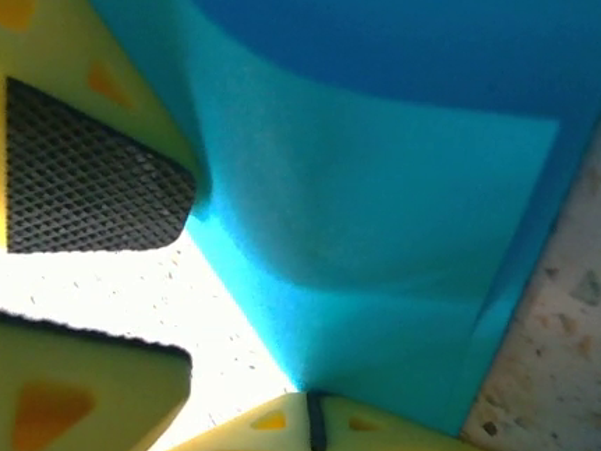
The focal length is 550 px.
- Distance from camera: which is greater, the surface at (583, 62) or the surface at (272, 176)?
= surface at (272, 176)
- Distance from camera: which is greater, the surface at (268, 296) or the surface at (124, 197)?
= surface at (268, 296)
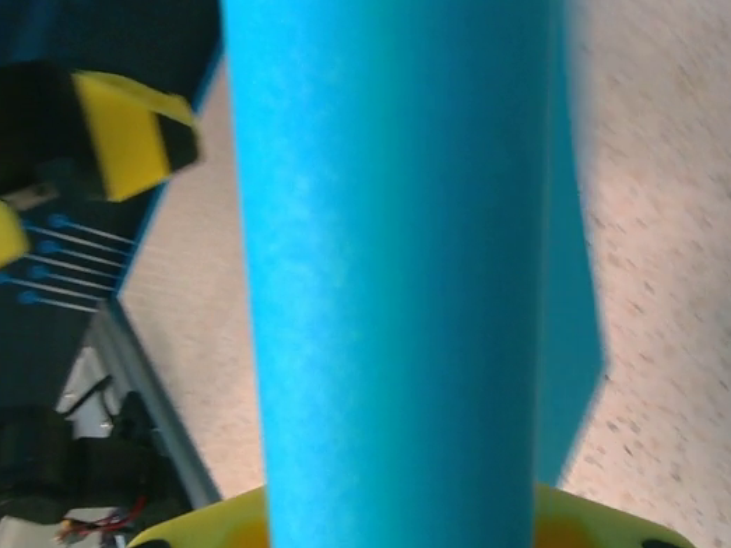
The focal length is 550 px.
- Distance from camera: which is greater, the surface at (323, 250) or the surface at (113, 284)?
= surface at (113, 284)
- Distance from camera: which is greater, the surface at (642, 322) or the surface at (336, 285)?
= surface at (642, 322)
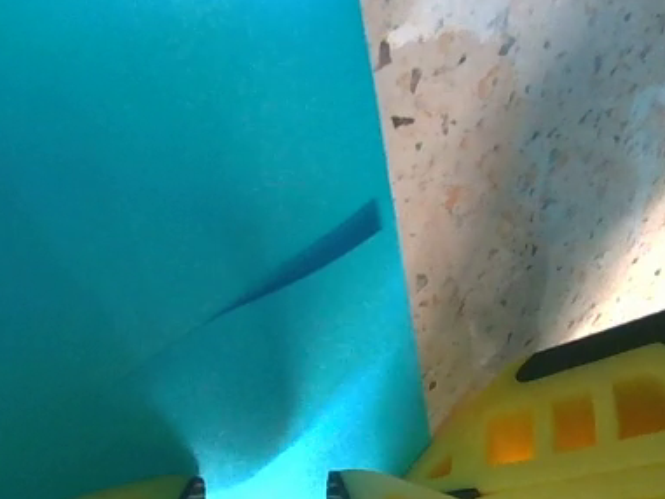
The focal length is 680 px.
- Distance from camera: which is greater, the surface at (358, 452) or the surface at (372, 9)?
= surface at (358, 452)
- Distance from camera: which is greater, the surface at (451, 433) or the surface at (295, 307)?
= surface at (451, 433)
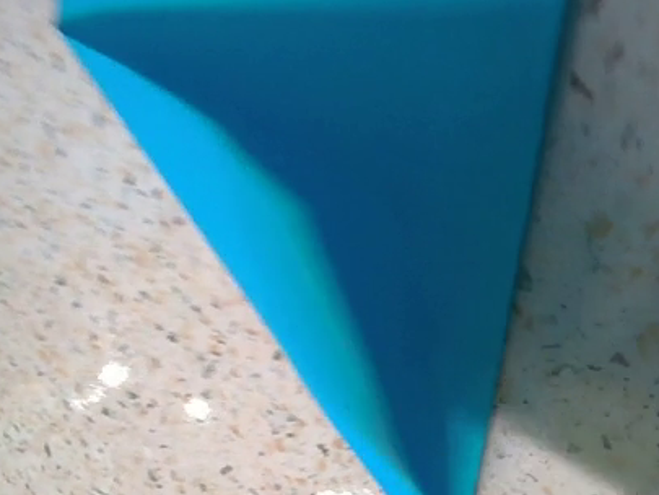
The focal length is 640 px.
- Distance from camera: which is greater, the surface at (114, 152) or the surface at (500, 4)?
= surface at (114, 152)
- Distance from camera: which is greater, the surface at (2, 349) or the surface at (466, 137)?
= surface at (2, 349)
